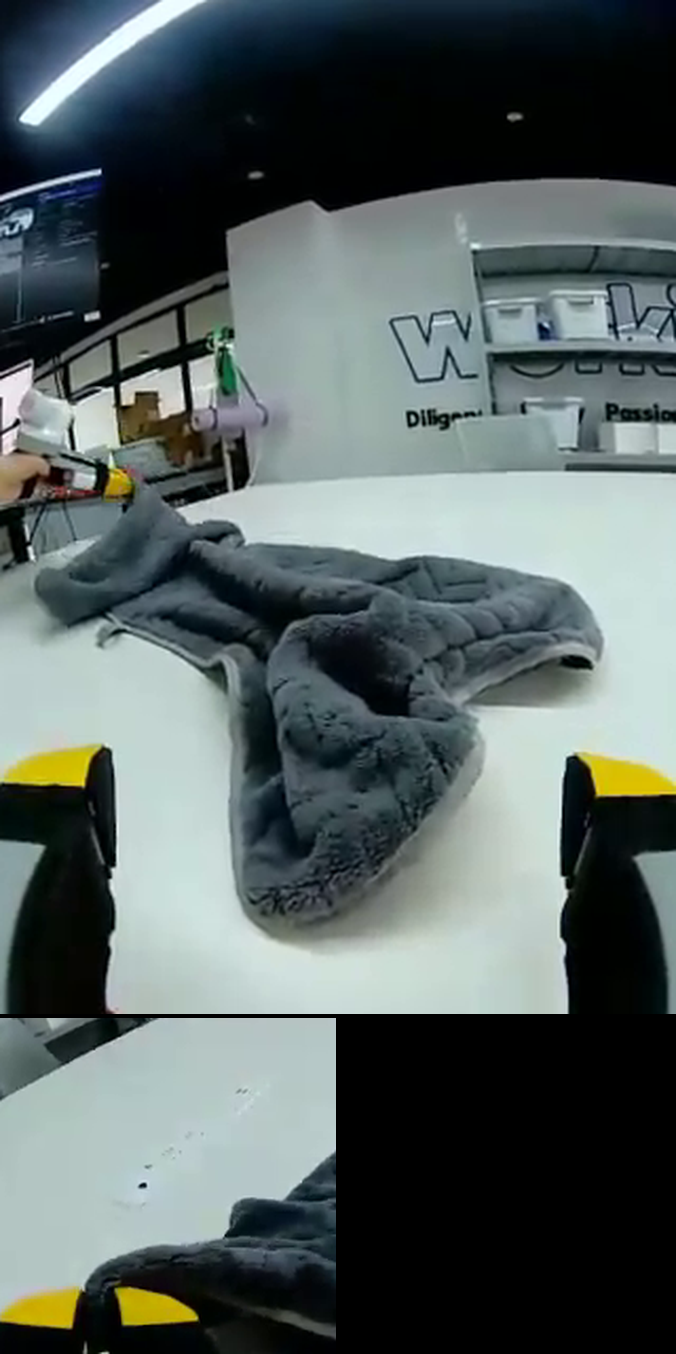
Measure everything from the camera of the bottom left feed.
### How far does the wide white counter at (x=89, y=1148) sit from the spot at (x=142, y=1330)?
approximately 40.4 cm

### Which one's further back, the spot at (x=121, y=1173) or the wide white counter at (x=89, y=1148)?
the wide white counter at (x=89, y=1148)

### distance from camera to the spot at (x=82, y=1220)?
approximately 34.6 cm

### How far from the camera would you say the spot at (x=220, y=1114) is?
approximately 45.0 cm

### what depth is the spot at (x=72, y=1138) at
approximately 50.4 cm

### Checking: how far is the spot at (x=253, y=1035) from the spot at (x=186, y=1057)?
approximately 16.7 cm

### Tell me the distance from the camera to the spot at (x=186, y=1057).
approximately 65.9 cm

